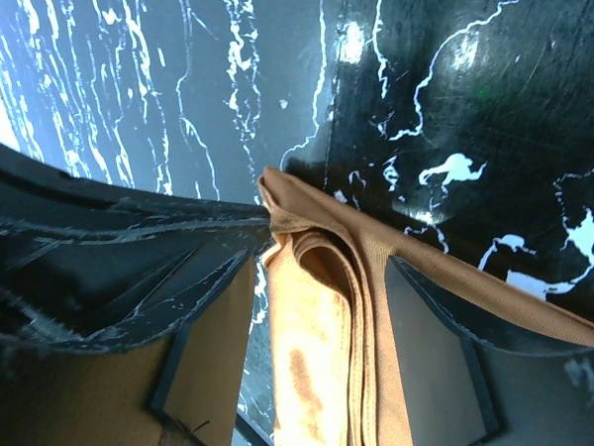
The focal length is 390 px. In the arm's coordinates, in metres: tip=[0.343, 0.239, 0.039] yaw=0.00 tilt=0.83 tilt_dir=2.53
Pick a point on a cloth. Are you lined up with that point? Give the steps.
Cloth: pixel (340, 396)
Going straight down, the gripper lands at: (346, 244)
Gap right in the image ≈ -0.003 m
Gap up in the image ≈ -0.093 m
Image right, in the arm's axes = (cos(yaw), sin(yaw)) = (cos(0.00), sin(0.00)) = (1.000, 0.000)
Image up, in the arm's axes = (-sin(yaw), cos(yaw)) = (0.000, 1.000)
Move = gap right × image right + gap up × image up = -0.003 × (1.000, 0.000) + (-0.093) × (0.000, 1.000) = (-0.003, -0.093) m
New position = tip + move = (0.343, 0.239) + (-0.003, -0.093) = (0.340, 0.146) m
Length of the move = √((-0.003)² + (-0.093)²) = 0.093 m
Lined up (within 0.02 m)? 0.093 ≥ 0.02, so no
